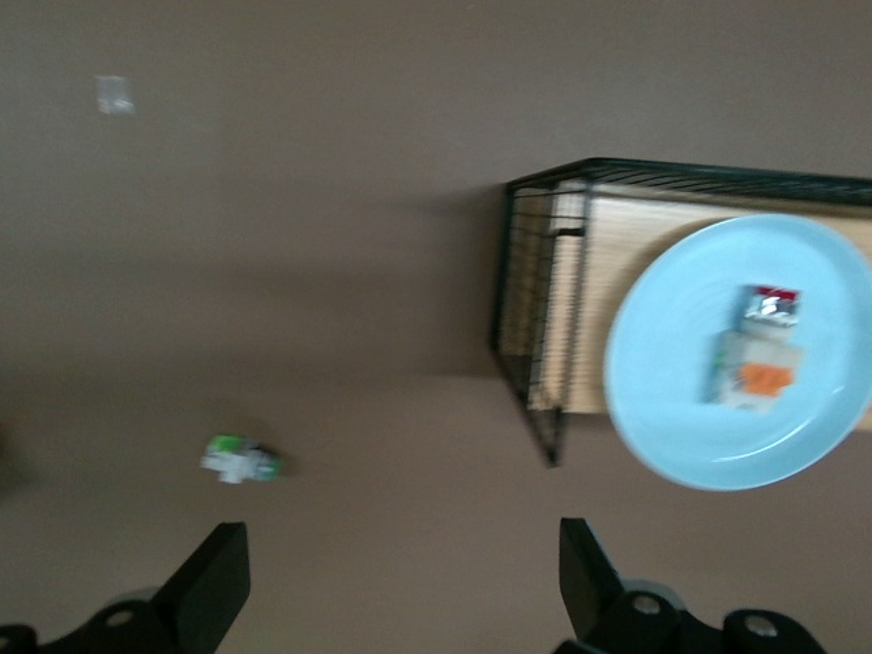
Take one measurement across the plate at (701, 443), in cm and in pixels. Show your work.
Physical size ≈ 18.8 cm
Edge pixels: (738, 218), (738, 488)
Apparent size = 488 - 218 = 270 px
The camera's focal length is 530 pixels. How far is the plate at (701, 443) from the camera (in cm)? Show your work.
Distance from the camera = focal length · physical size / apparent size = 530 · 18.8 / 270 = 36.9 cm
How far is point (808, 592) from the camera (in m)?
0.596
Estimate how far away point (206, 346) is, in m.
0.507
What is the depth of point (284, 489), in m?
0.546
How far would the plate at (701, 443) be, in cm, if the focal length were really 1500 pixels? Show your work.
Distance from the camera = focal length · physical size / apparent size = 1500 · 18.8 / 270 = 104.4 cm
